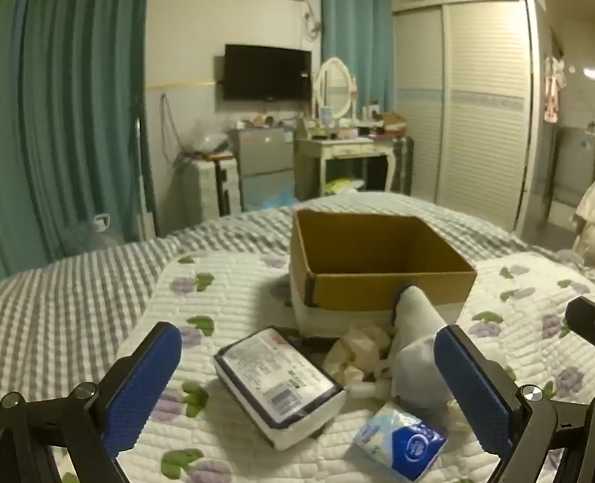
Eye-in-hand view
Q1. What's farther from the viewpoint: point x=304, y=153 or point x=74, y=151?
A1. Point x=304, y=153

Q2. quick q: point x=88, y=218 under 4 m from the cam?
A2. Yes

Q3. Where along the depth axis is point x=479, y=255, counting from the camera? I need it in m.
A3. 0.57 m

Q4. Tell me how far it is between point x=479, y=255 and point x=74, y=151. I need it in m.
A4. 2.21 m

